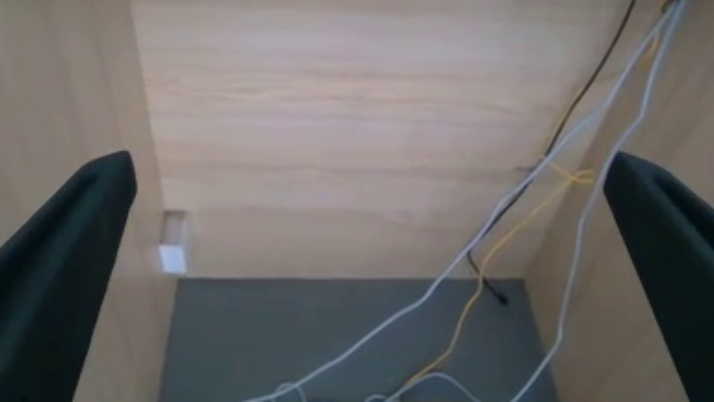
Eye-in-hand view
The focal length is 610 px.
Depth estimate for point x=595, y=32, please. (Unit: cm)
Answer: 98.5 cm
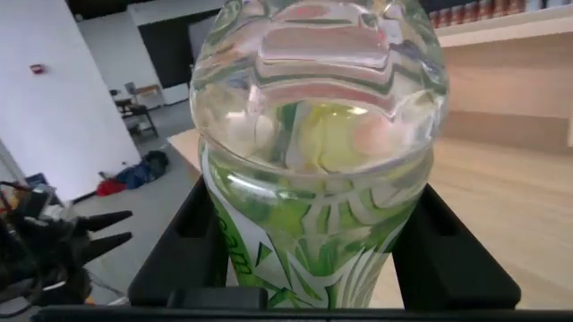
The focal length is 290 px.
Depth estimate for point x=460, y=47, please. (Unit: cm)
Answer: 61.2 cm
